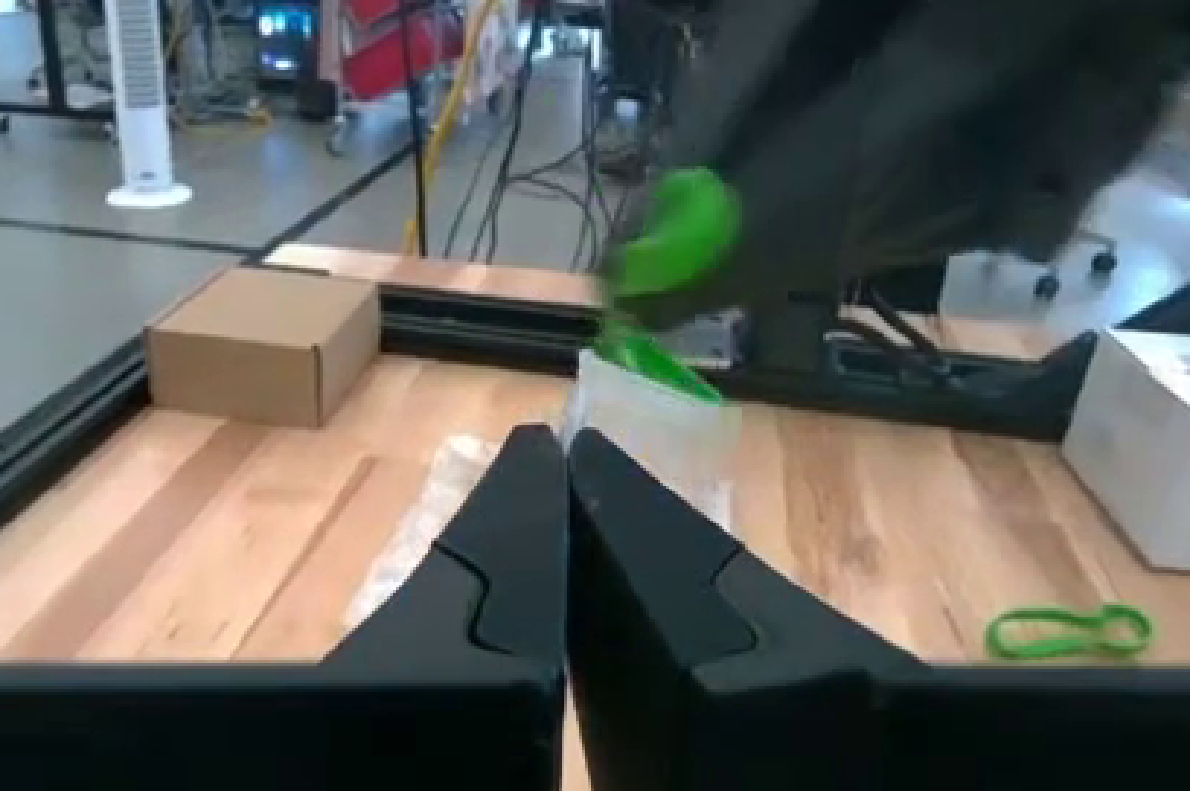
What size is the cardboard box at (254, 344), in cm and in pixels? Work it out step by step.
True span ≈ 13.3 cm
Edge pixels: (146, 332), (372, 358)
Apparent span = √((372 - 146)² + (358 - 332)²) = 227 px
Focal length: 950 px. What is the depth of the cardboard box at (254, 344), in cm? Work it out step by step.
Depth = focal length × true span / apparent span = 950 × 13.3 / 227 = 55.7 cm
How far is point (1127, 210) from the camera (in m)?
3.419
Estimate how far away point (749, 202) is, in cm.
13.5
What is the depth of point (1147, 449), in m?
0.442
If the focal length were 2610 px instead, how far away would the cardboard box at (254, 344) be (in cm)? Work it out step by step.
Depth = focal length × true span / apparent span = 2610 × 13.3 / 227 = 152.9 cm
